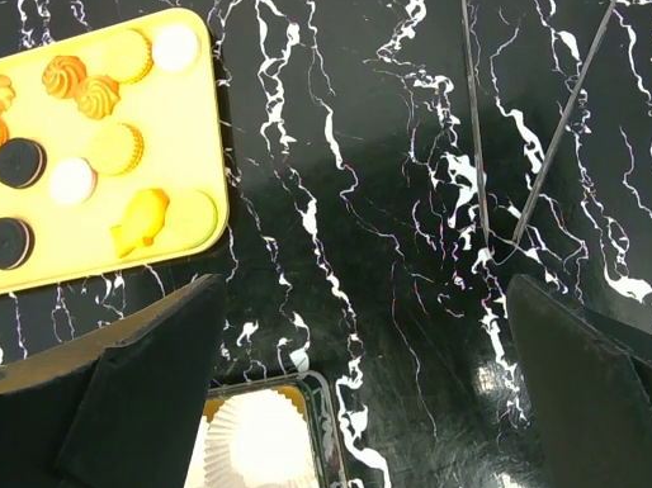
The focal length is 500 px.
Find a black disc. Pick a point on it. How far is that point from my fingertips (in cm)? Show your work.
Where the fingertips would meet: pixel (364, 288), depth ≈ 14.9 cm
Black disc: pixel (19, 161), depth ≈ 44.2 cm
Forward = object depth - fingertip depth = 44.2 - 14.9 = 29.3 cm
Right of the fingertips ≈ -31.4 cm
Down from the fingertips ≈ -7.5 cm
Distance = √(forward² + right² + down²) = √(29.3² + (-31.4)² + (-7.5)²) = 43.6 cm
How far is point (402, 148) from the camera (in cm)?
39.2
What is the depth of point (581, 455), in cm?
10.0
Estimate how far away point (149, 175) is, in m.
0.425
